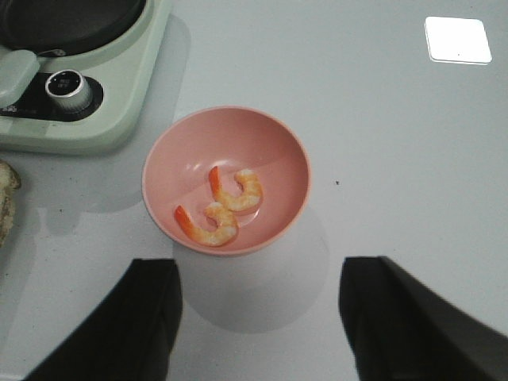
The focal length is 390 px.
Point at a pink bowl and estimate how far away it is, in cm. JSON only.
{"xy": [233, 138], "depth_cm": 35.5}
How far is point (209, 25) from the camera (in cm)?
47.4
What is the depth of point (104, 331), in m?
0.081
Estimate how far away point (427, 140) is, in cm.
39.5
